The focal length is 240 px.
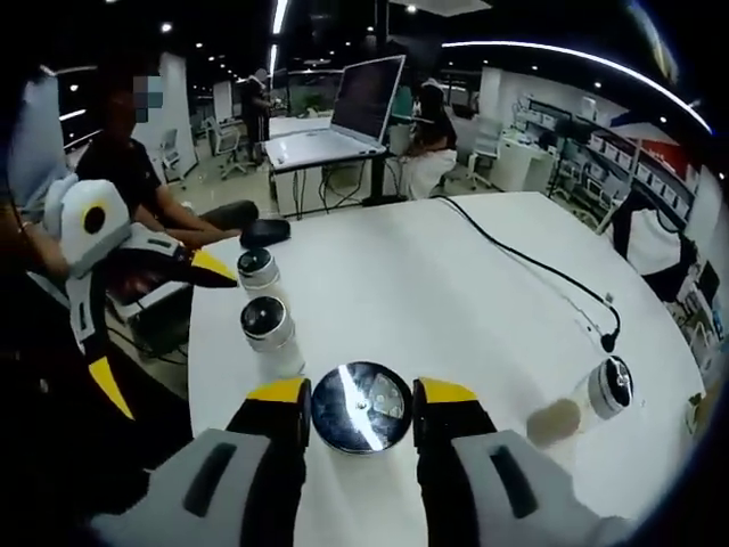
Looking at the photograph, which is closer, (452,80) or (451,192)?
(451,192)

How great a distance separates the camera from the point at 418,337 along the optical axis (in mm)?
282

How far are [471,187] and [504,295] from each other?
283.5 centimetres

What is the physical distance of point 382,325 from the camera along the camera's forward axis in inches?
11.63

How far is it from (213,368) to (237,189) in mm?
2883

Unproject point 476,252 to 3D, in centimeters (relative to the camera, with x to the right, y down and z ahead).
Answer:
(22.0, -3.9, 42.0)

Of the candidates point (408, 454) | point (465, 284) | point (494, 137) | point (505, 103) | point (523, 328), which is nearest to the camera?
point (408, 454)

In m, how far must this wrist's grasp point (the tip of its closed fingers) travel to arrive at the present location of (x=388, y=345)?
0.150

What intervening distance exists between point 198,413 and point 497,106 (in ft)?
18.946

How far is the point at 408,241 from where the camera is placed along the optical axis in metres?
0.437

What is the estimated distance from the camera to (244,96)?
2.416 meters

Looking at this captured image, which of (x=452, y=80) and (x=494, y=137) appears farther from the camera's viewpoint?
(x=452, y=80)

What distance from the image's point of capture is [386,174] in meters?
1.879

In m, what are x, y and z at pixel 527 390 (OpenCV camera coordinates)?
(0.204, 0.144, 0.215)

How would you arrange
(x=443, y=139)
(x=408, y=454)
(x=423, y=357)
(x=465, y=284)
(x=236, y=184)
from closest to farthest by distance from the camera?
(x=408, y=454)
(x=423, y=357)
(x=465, y=284)
(x=443, y=139)
(x=236, y=184)

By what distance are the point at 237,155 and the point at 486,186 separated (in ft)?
12.017

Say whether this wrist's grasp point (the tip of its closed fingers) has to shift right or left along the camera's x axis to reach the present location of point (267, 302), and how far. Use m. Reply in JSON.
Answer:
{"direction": "left", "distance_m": 0.096}

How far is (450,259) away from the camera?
0.402 m

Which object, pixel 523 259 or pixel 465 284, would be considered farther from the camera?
pixel 523 259

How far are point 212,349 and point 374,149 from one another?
50.5cm

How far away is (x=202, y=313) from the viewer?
0.957 ft

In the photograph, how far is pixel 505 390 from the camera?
0.220 metres

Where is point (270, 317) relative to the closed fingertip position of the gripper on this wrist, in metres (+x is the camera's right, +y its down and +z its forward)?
(-0.088, -0.018, 0.062)

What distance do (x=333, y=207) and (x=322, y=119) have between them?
3.528 feet

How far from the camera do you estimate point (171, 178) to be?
8.979 feet

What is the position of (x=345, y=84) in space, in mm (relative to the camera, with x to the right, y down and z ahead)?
(-51, -608, 599)

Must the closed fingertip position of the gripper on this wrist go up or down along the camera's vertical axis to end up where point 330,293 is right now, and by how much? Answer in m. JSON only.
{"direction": "up", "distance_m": 0.027}
